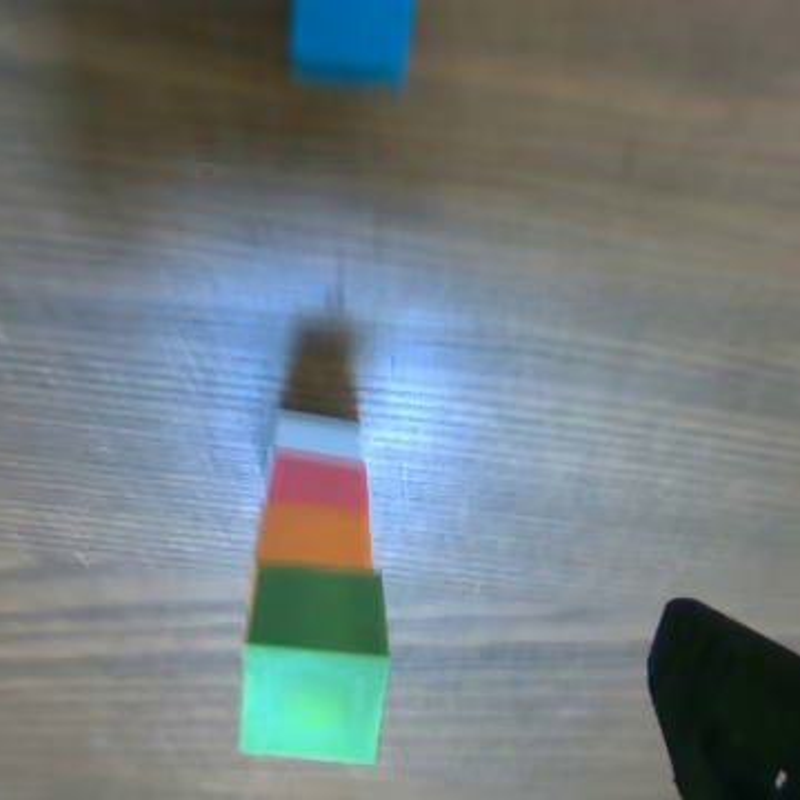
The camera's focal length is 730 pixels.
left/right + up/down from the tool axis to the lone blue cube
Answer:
9 millimeters right and 70 millimeters up, then it's aligned.
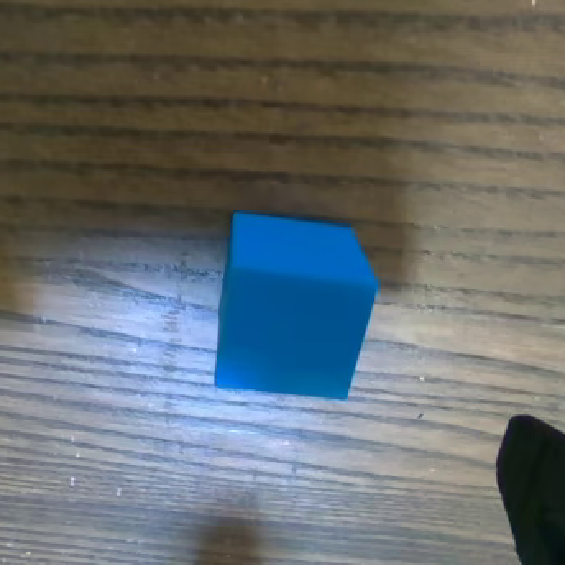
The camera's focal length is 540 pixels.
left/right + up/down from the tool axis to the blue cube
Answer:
8 millimeters right and 25 millimeters up, then it's aligned.
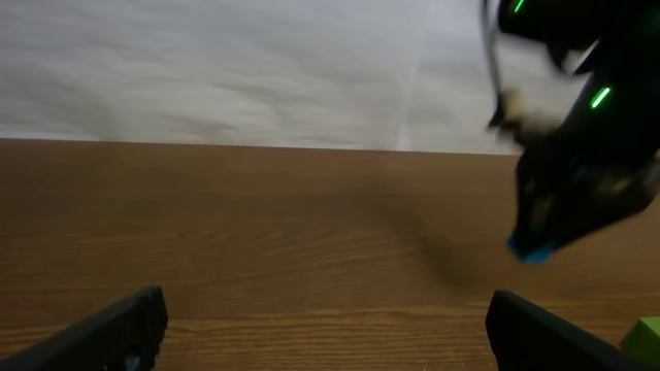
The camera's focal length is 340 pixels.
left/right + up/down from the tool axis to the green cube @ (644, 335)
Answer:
269 millimeters right and 169 millimeters down, then it's aligned.
